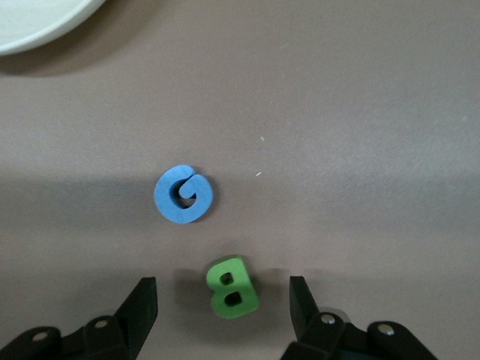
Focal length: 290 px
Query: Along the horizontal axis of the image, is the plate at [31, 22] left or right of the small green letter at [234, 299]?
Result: Left.
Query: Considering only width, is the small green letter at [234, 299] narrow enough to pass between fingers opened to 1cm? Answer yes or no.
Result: No.
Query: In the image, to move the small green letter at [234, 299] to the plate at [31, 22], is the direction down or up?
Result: Up.
